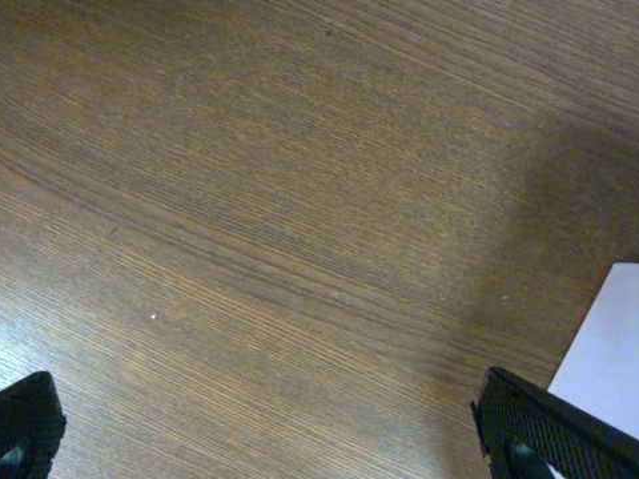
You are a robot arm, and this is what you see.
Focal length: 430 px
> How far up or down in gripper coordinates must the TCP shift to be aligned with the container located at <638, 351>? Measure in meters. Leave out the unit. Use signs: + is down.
0.07
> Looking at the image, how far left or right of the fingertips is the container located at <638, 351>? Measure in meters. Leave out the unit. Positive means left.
-0.18
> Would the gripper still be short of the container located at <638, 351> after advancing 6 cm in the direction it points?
yes
